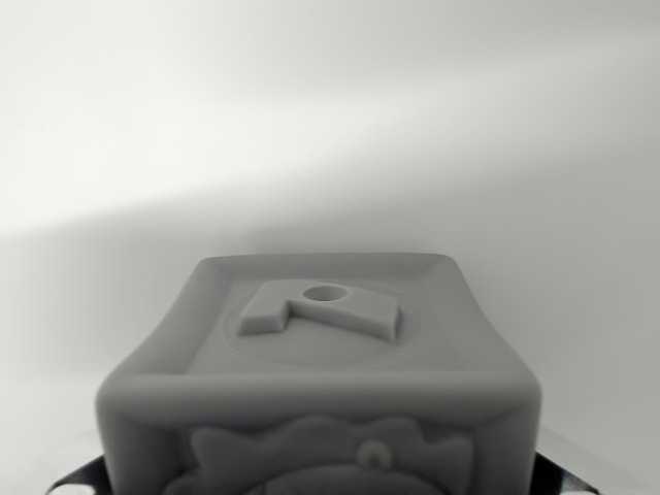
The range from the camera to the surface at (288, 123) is 10.8 centimetres.
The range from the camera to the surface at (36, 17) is 10.2 centimetres.
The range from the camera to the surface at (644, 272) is 11.7 centimetres.
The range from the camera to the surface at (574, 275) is 11.7 centimetres.
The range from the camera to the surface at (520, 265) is 11.6 centimetres.
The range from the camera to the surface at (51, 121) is 10.8 centimetres.
